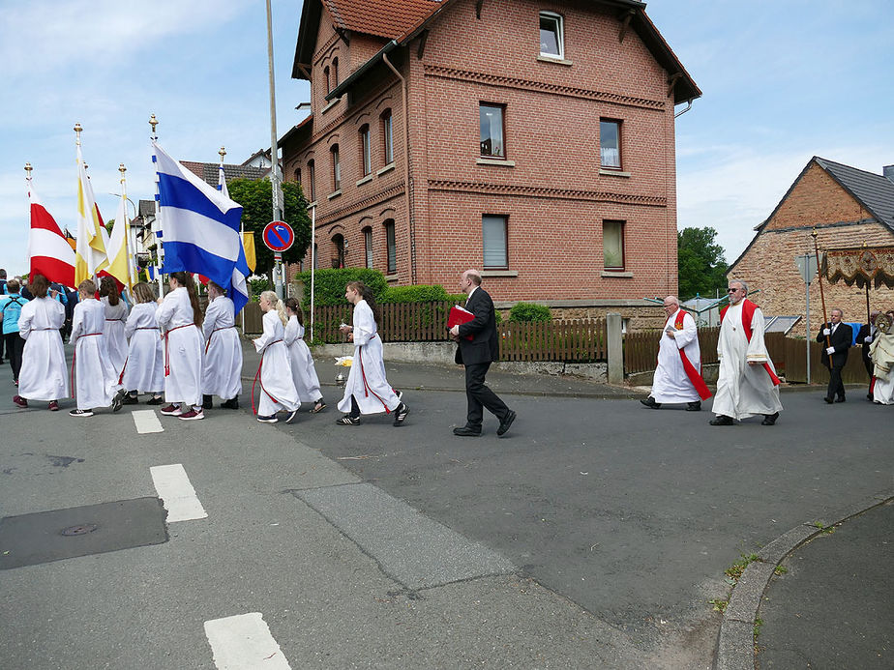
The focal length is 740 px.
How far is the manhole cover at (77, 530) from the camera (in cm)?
498.0
